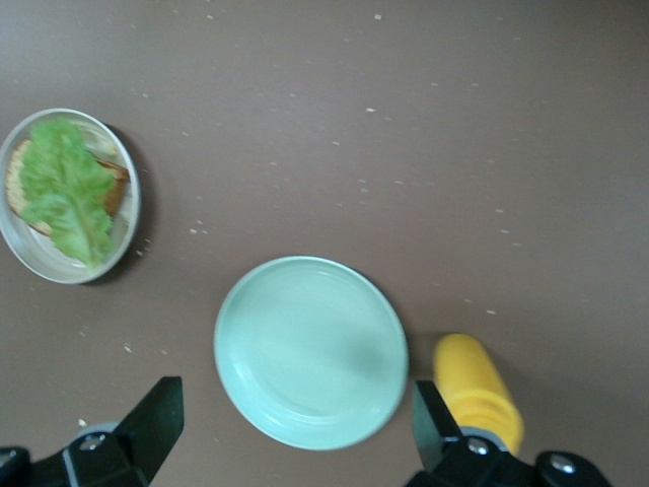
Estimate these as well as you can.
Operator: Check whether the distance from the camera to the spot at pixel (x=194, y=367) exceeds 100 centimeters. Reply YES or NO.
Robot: NO
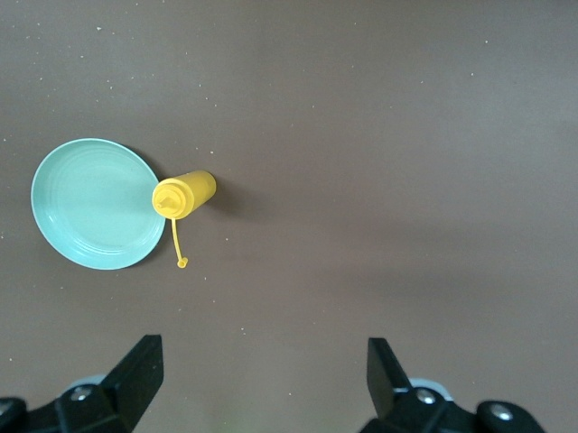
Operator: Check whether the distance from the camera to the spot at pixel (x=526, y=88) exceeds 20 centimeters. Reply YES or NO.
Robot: YES
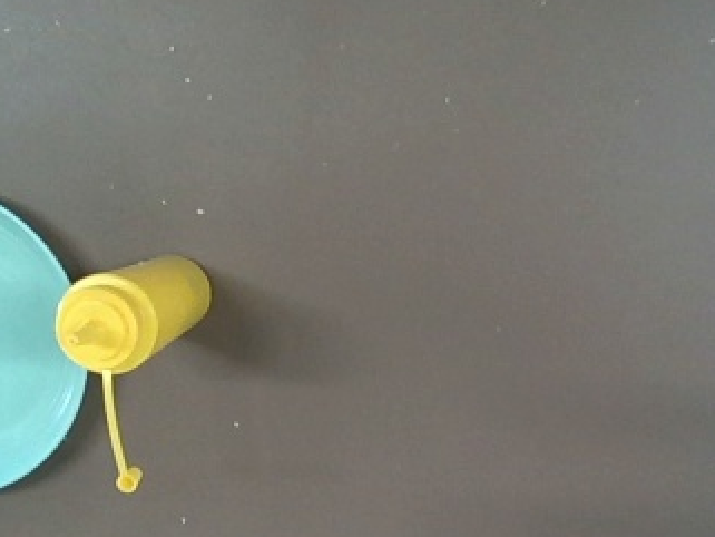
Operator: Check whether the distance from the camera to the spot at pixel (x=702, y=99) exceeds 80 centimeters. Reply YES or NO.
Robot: NO
